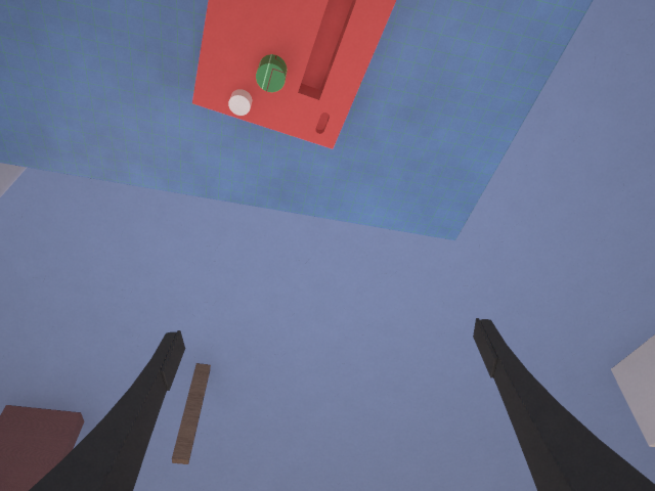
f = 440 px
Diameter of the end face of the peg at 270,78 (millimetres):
19
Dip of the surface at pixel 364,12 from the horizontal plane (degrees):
0
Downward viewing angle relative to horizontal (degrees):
46
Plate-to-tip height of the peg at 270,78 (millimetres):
15
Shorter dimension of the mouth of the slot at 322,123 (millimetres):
7
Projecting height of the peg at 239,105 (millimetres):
9
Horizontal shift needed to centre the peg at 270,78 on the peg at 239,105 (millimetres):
33
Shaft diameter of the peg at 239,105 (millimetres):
15
